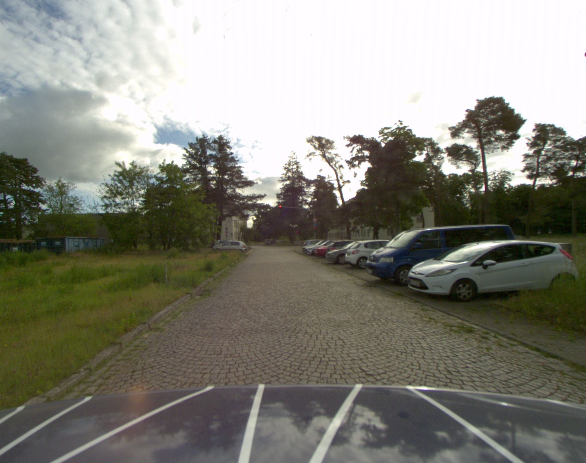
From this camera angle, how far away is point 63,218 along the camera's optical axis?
5109 cm

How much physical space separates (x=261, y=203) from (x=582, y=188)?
51.9 m

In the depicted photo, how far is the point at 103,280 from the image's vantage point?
1060cm

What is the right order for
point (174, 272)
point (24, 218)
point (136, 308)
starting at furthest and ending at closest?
point (24, 218)
point (174, 272)
point (136, 308)

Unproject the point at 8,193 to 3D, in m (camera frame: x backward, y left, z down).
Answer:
(-45.94, 50.54, -6.79)

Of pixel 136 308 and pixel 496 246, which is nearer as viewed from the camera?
pixel 136 308

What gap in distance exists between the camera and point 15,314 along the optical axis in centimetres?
517

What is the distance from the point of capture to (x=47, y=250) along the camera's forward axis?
18436mm

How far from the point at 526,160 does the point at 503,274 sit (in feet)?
221

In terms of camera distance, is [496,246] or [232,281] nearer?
[496,246]

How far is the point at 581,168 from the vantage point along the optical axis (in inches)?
1985

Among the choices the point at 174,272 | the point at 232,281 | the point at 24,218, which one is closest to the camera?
the point at 174,272

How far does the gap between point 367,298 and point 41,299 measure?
29.5 feet

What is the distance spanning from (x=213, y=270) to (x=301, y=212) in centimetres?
6070

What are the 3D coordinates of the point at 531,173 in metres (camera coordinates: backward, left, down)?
(-58.55, -43.04, -10.53)

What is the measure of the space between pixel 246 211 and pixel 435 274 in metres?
48.9

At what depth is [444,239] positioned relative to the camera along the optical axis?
33.6 feet

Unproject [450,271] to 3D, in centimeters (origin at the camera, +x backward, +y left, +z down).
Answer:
(-791, -399, 104)

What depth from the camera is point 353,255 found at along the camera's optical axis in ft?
51.4

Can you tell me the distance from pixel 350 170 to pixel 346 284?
2620 centimetres

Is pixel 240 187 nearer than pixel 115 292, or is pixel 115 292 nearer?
pixel 115 292

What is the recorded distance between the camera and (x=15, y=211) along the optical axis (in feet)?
147

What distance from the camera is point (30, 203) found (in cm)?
4796
